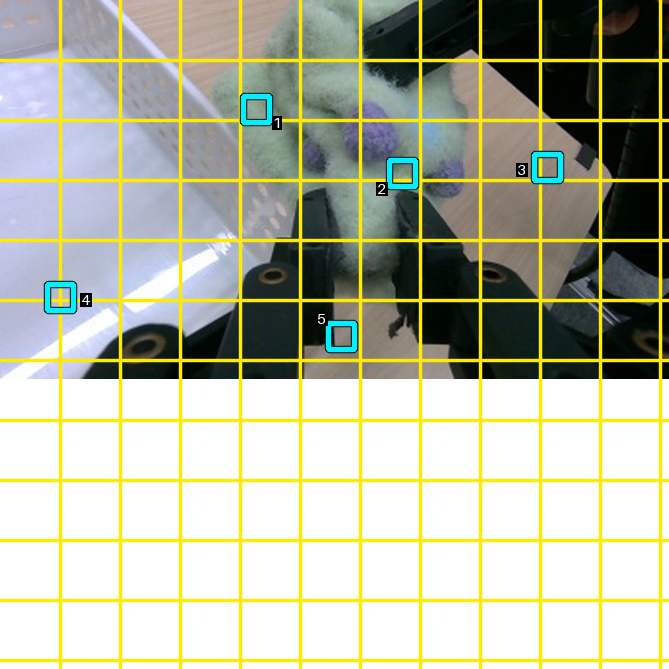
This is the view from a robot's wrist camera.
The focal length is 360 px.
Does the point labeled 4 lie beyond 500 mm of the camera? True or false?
false
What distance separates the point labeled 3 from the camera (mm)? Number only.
406
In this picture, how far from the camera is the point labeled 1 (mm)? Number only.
106
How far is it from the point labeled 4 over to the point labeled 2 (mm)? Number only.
203
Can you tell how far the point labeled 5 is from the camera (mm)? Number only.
235
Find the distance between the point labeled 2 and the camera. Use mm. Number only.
117
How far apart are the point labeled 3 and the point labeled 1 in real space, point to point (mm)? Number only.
400
